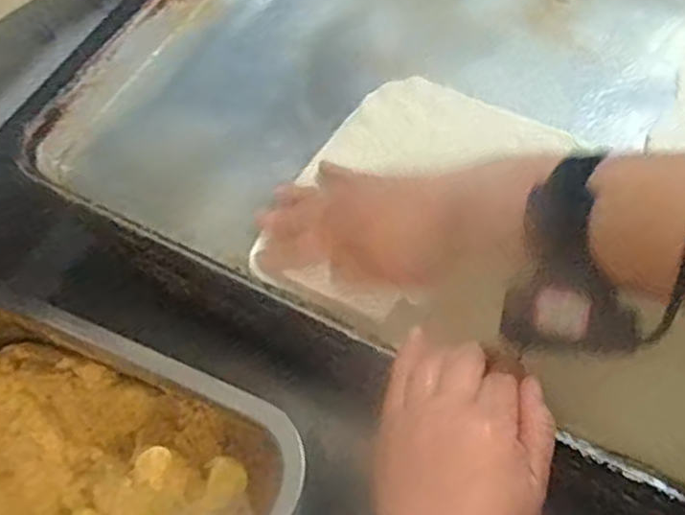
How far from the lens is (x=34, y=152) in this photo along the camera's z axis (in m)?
0.55

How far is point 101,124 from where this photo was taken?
1.819ft

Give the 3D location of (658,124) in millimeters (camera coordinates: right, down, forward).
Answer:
(218, -93, 434)

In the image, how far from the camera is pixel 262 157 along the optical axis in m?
0.52

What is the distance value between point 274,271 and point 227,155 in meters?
0.11

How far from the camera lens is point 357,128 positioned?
19.71 inches

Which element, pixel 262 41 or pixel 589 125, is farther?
pixel 262 41

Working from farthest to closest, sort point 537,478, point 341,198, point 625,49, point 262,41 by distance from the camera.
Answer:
point 262,41 > point 625,49 > point 341,198 > point 537,478

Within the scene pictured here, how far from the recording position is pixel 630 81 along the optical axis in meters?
0.46

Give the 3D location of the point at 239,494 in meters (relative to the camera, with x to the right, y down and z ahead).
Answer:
(-0.060, 0.151, 0.465)

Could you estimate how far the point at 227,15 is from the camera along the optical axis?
581 millimetres

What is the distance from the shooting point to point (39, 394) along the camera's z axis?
0.59 metres

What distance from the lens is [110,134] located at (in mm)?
543

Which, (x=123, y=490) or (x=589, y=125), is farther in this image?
(x=123, y=490)

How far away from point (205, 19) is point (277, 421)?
0.33 metres

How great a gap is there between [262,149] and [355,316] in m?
0.16

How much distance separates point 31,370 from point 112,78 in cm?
23.2

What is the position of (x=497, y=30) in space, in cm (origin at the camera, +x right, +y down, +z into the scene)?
(12.3, -17.8, 51.7)

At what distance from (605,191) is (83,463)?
450mm

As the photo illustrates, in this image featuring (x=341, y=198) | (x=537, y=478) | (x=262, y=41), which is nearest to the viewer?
(x=537, y=478)

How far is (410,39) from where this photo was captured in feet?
1.76

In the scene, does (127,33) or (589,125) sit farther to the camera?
(127,33)

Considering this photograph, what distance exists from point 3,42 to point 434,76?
0.60 meters
